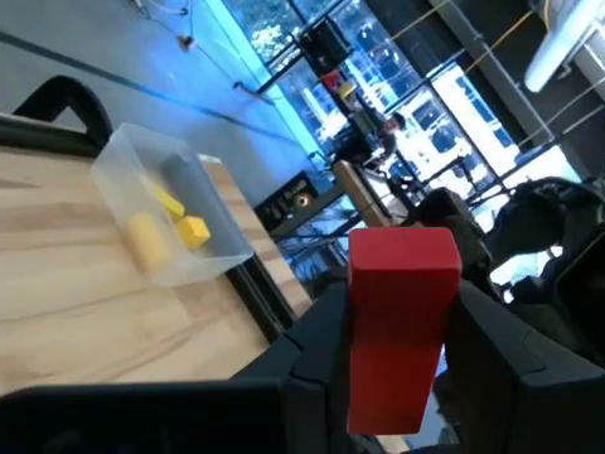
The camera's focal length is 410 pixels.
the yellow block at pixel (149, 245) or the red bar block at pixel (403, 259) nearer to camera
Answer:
red bar block
